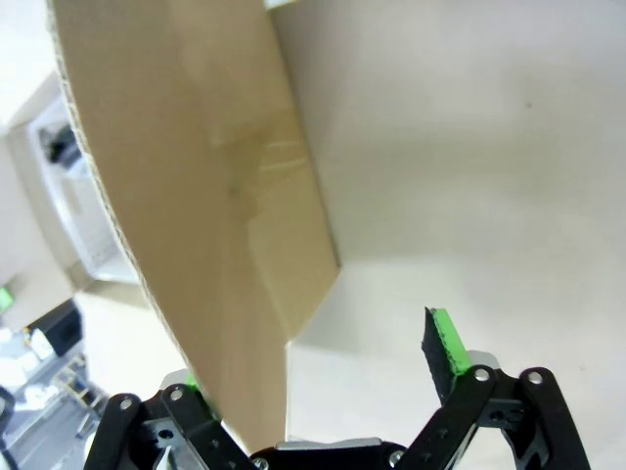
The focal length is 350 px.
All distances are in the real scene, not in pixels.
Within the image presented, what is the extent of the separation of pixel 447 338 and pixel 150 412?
103 mm

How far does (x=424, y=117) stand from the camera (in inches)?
8.71

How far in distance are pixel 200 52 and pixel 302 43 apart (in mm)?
112

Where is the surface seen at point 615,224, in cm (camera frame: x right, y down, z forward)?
(21.6, -1.4, 18.9)

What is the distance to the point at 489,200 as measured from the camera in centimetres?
22.9

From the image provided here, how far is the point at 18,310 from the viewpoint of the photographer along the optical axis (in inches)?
13.53

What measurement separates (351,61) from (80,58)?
0.603 feet

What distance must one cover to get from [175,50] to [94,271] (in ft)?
1.321

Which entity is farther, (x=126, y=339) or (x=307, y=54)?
(x=126, y=339)

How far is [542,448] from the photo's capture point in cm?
6.8

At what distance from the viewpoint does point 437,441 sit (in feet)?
0.244

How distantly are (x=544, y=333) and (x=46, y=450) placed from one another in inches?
203.59

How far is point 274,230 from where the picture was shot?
211 mm

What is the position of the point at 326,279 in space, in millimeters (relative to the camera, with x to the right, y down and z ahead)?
(11, 29, 291)

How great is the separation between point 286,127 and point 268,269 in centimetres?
10.1

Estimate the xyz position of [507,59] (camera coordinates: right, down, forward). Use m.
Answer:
(0.120, -0.115, 0.178)

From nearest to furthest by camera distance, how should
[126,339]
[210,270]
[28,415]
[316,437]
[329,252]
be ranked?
[210,270], [329,252], [126,339], [316,437], [28,415]

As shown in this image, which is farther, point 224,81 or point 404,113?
point 404,113

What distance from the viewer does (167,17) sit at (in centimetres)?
12.0

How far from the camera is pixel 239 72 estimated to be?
0.175m

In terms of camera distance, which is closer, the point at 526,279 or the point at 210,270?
the point at 210,270

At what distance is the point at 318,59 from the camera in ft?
0.758

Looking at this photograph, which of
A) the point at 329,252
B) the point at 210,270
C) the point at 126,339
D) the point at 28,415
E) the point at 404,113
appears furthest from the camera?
the point at 28,415
